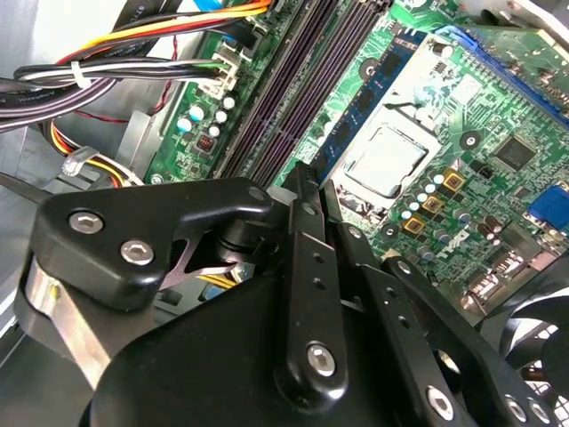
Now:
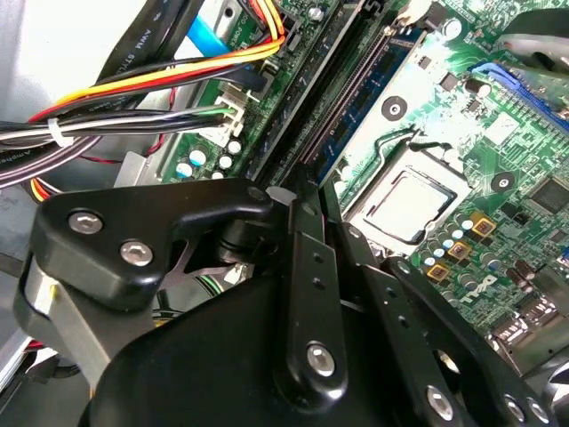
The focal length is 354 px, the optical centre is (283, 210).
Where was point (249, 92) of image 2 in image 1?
[242, 51]
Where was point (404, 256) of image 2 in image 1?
[383, 210]
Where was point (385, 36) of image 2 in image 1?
[359, 3]
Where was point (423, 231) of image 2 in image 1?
[399, 186]
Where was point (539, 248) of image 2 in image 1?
[506, 205]
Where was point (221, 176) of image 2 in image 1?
[217, 130]
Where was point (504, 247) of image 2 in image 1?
[474, 203]
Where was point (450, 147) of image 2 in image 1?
[421, 106]
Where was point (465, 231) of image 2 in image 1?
[437, 186]
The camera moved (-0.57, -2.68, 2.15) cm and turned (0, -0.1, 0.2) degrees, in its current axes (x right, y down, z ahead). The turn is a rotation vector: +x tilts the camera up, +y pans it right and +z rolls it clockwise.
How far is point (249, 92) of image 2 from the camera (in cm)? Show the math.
Same point in image 1: (242, 51)
Lens distortion: small
Corrected for the turn = (242, 51) rotated by (0, 0.1, -0.2) degrees = (242, 51)
Parallax in y = 51 - 92 = -41 px
Pixels from centre = 51 - 210 = -159 px
Depth = (focal length × move down - pixels from centre × move ahead) / parallax = (354 × (-2.68) - (-159) × 2.15) / (-41) = (-948.72 - (-341.85)) / (-41) = -606.87 / (-41) = 14.8 cm
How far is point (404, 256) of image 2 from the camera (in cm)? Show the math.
Same point in image 1: (383, 210)
Lens distortion: small
Corrected for the turn = (383, 210) rotated by (0, 0.1, -0.2) degrees = (384, 210)
Parallax in y = 210 - 256 = -46 px
Pixels from centre = 210 - 210 = 0 px
Depth = (focal length × move down - pixels from centre × move ahead) / parallax = (354 × (-2.68) - 0 × 2.15) / (-46) = (-948.72 - 0) / (-46) = -948.72 / (-46) = 20.6 cm
